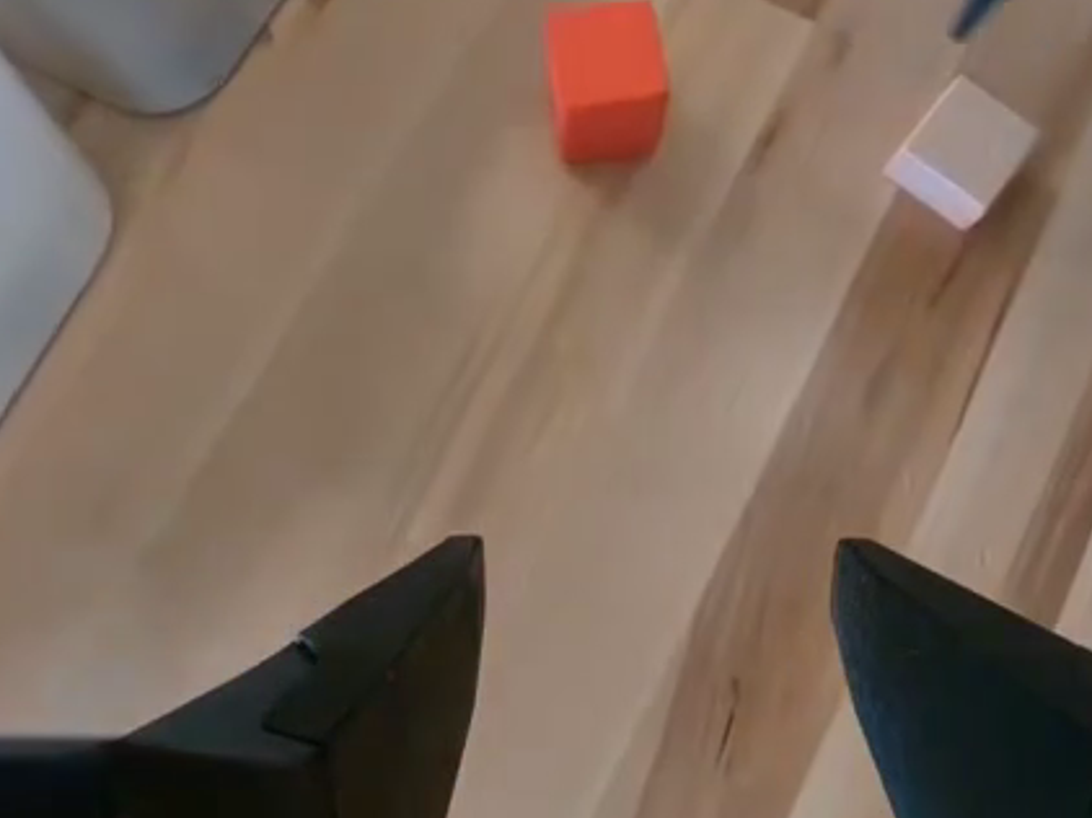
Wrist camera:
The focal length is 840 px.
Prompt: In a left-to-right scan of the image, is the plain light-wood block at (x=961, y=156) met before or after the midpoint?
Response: After.

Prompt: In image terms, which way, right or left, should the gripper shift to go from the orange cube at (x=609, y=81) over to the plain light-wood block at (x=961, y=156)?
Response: Right.

